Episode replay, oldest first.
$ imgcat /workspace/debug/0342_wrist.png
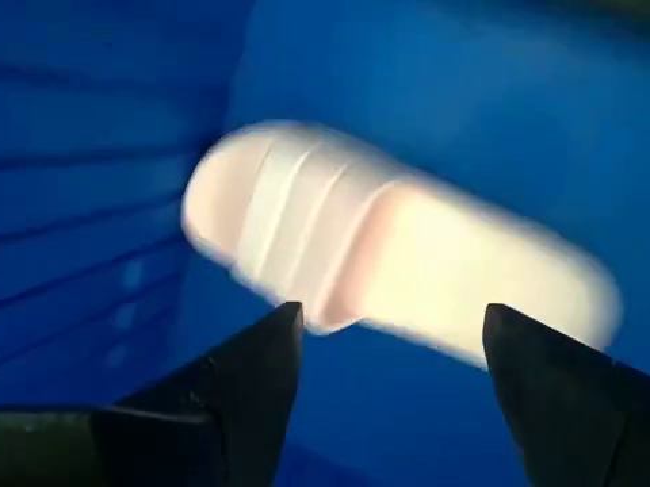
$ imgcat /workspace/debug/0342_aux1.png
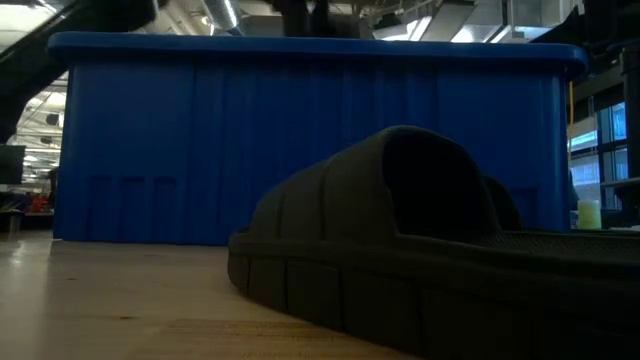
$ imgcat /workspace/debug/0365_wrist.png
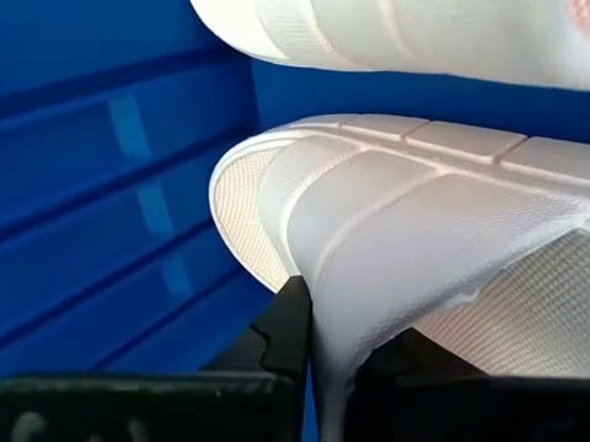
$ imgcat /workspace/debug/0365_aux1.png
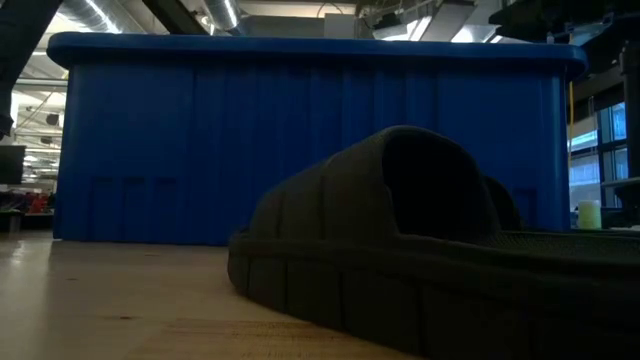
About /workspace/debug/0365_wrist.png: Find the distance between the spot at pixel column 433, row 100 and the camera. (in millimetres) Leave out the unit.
115
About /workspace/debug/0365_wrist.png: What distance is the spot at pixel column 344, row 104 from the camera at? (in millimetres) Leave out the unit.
133
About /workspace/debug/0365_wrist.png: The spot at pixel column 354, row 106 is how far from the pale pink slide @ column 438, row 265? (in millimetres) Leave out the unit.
73
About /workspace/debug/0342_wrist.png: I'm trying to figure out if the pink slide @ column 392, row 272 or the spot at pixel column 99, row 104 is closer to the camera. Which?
spot at pixel column 99, row 104
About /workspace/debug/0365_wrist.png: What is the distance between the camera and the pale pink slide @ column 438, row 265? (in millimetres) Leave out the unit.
74
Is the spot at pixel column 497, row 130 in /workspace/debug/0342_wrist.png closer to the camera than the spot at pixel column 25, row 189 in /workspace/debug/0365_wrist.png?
No
